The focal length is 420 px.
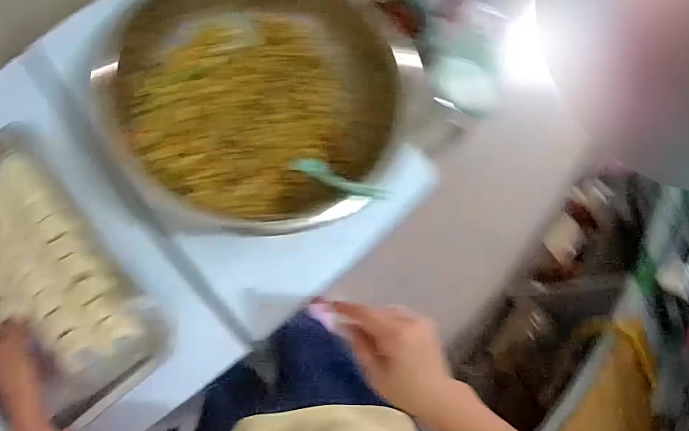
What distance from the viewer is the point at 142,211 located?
447 mm

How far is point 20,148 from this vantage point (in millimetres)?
387

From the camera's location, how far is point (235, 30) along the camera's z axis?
523 millimetres

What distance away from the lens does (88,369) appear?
38.8 centimetres

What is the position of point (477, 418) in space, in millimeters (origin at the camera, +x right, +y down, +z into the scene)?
(126, 177, 331)

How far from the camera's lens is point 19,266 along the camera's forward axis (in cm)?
37.4

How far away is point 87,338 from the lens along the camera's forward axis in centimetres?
39.2

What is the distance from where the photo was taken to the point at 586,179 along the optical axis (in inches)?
62.39

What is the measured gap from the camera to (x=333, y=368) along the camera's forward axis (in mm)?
481

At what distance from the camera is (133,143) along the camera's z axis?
439mm

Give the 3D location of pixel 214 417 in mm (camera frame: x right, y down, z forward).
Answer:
(-156, 260, 474)

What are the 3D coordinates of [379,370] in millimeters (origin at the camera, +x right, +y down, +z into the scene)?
(33, 129, 337)
